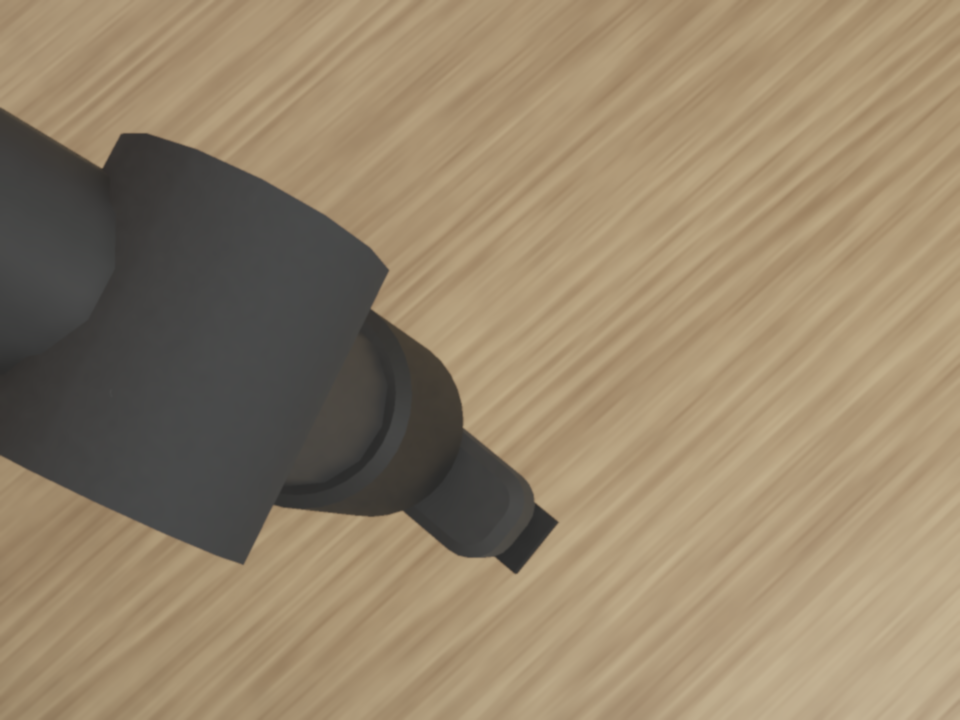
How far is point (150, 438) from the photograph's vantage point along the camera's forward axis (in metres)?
0.222

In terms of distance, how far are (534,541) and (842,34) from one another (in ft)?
1.160

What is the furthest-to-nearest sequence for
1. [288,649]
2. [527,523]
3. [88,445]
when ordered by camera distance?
[288,649], [527,523], [88,445]

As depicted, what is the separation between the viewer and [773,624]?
60.5 centimetres

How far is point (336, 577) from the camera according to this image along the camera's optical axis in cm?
60.8

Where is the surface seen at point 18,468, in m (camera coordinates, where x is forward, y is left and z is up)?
(0.617, 0.202, -0.047)

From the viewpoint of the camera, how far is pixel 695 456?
0.617 meters

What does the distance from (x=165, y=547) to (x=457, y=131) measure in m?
0.226

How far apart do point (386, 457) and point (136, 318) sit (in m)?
0.101

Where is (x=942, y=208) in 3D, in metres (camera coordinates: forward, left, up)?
(0.636, -0.209, 0.068)

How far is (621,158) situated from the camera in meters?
0.640

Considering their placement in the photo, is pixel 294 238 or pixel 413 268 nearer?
pixel 294 238

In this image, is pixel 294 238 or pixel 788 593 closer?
pixel 294 238

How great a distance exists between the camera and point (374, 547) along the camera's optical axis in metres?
0.611

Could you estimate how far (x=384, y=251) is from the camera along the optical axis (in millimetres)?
633

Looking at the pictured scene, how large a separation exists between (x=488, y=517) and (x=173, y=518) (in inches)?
6.42

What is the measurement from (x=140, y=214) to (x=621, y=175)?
17.00 inches

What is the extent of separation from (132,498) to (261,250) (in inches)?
1.74

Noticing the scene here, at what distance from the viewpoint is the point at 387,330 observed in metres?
0.318

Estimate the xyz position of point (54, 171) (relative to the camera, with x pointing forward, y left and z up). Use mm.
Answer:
(229, 69, 31)

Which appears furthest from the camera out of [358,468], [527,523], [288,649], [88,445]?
[288,649]

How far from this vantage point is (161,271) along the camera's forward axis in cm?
22.5

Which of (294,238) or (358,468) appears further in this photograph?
(358,468)
